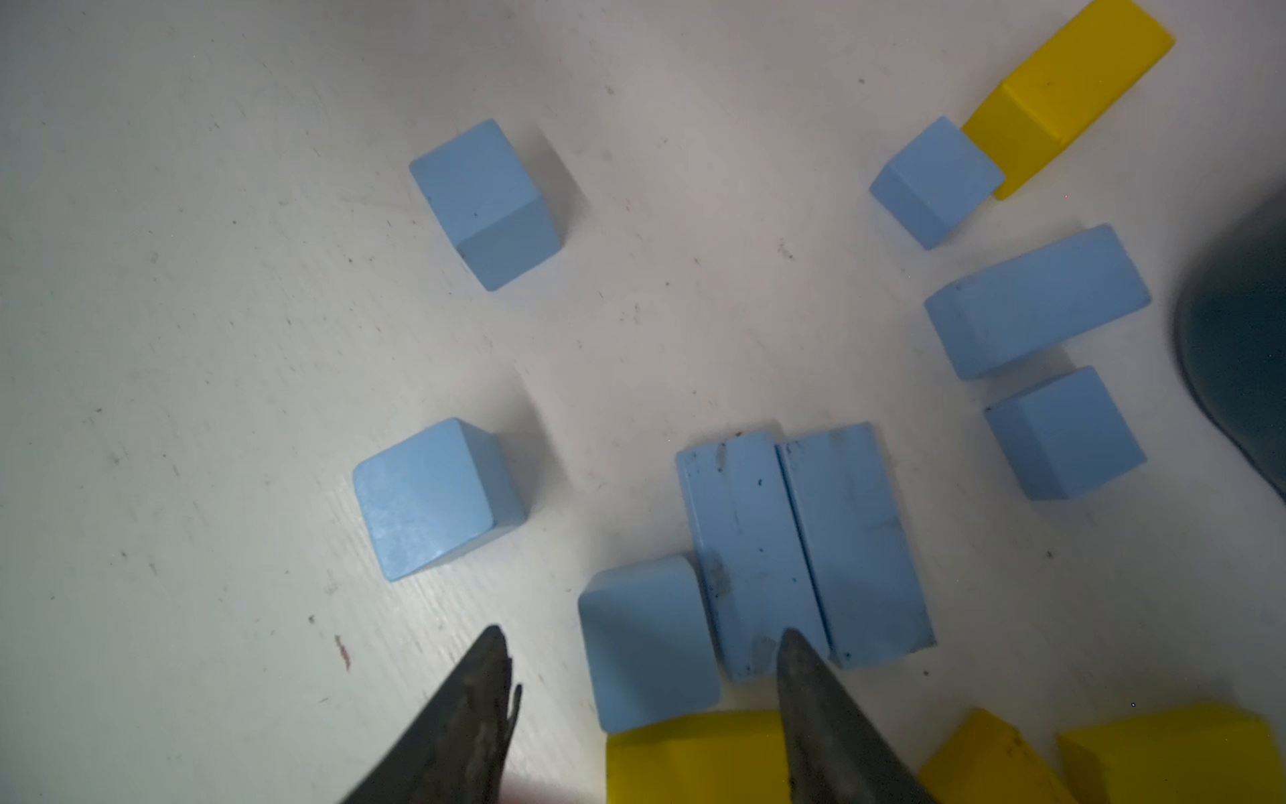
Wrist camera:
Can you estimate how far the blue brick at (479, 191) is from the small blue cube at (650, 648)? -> Close to 0.128 meters.
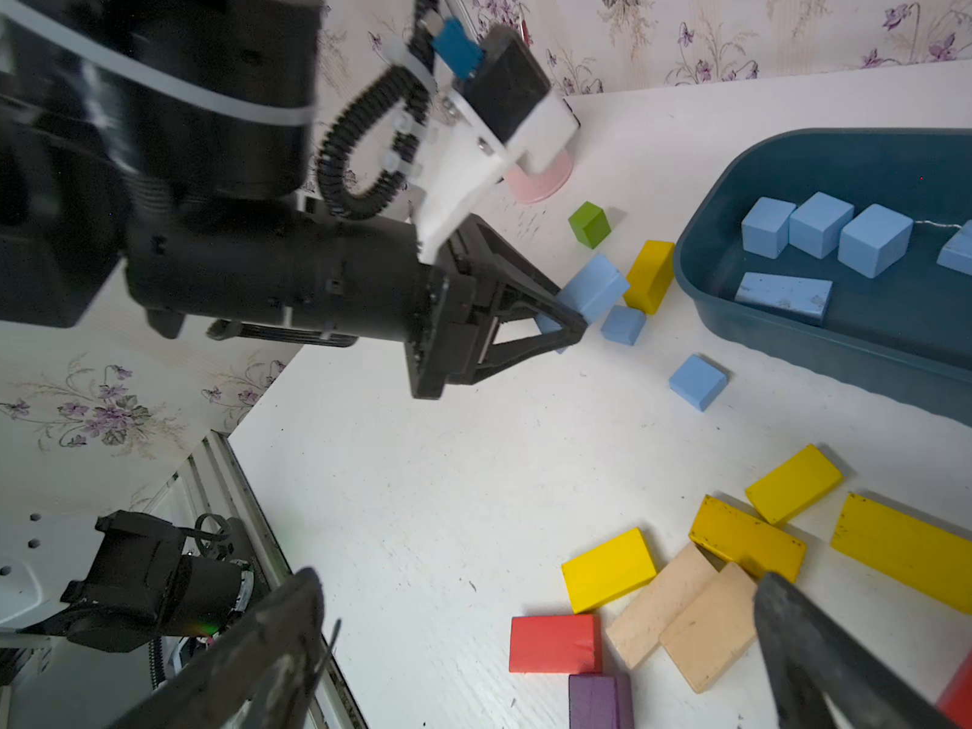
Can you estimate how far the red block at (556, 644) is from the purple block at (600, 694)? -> Close to 0.041 meters.
